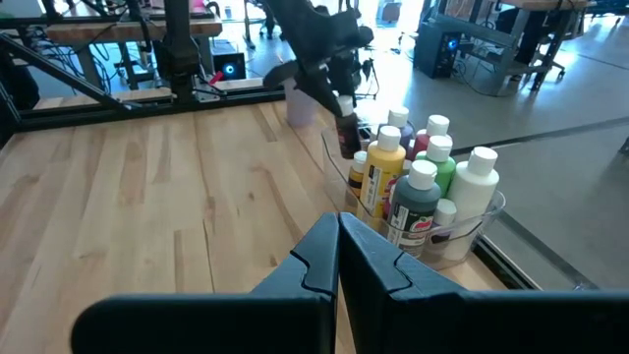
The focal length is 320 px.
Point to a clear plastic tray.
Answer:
(481,225)

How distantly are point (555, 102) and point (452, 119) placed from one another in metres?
1.174

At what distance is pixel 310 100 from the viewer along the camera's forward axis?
0.720 metres

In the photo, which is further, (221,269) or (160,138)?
(160,138)

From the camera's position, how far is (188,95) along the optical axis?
0.786 metres

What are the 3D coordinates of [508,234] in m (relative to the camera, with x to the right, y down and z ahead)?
(1.008, 0.311, 1.629)

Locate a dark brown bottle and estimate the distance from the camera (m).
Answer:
[346,139], 0.488 m

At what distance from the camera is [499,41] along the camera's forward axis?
9.466 ft

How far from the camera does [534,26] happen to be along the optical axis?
2.827 m

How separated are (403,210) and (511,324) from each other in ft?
1.071

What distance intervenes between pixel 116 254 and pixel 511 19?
139.32 inches

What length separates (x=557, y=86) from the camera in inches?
129.97

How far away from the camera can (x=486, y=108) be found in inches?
112.15

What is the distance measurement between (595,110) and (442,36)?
1.514 metres

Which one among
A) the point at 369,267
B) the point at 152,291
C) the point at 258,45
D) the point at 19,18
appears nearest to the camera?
the point at 369,267

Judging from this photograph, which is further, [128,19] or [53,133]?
[128,19]

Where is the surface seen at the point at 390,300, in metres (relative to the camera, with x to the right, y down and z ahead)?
(0.015, 0.024, 0.060)

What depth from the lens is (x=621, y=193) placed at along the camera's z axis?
75.03 inches

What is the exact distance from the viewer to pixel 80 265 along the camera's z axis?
0.418 meters
